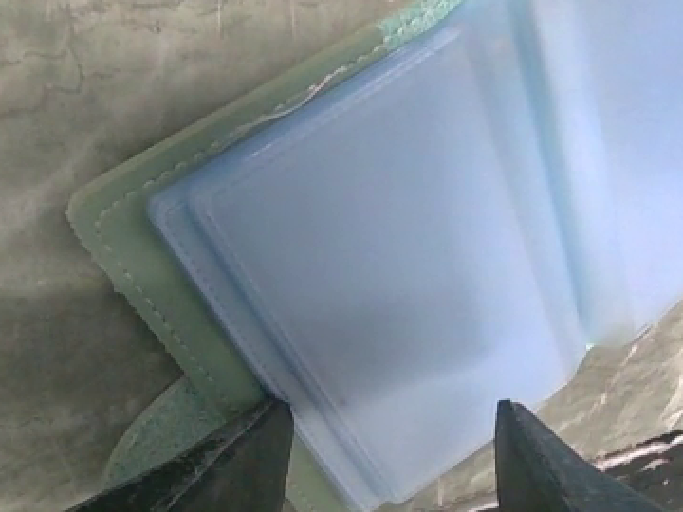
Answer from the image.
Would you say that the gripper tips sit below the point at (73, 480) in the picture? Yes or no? no
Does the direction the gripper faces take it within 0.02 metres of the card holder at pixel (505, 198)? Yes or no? no
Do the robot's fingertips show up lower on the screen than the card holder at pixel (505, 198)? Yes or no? yes
